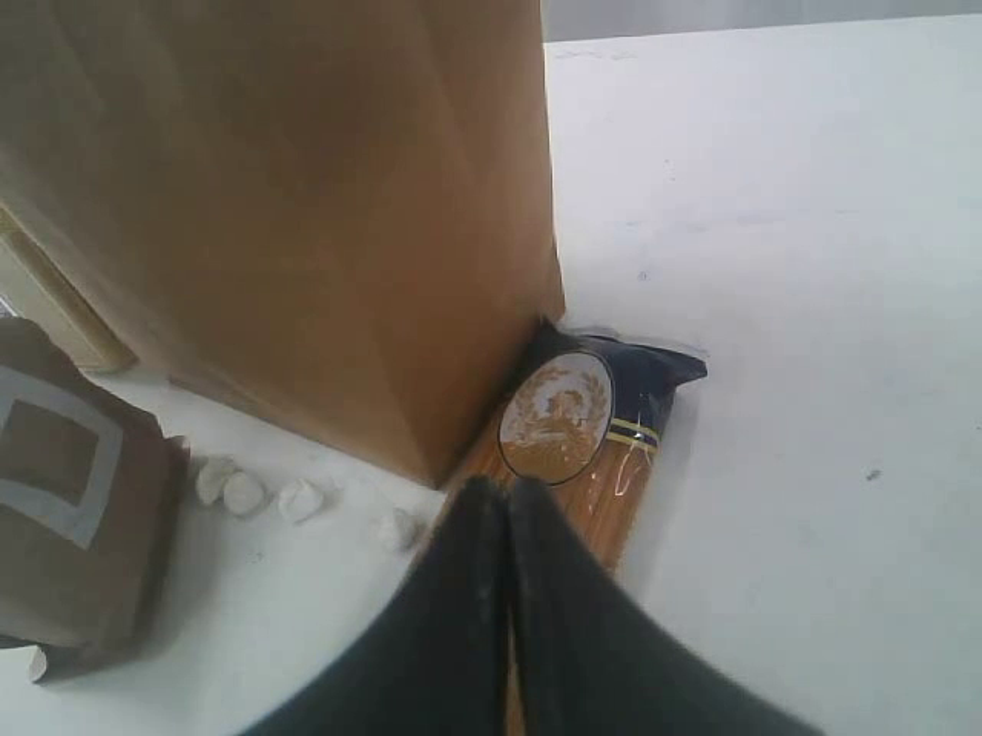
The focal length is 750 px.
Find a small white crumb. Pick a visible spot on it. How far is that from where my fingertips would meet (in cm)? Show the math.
Where the fingertips would meet: pixel (498, 549), depth ≈ 12.0 cm
Small white crumb: pixel (301, 499), depth ≈ 37.7 cm
Forward = object depth − fingertip depth = 37.7 − 12.0 = 25.7 cm
Right of the fingertips ≈ -9.5 cm
Down from the fingertips ≈ 4.7 cm
Distance = √(forward² + right² + down²) = √(25.7² + (-9.5)² + 4.7²) = 27.8 cm
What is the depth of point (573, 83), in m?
0.629
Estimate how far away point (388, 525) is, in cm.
35.7
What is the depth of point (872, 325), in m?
0.392
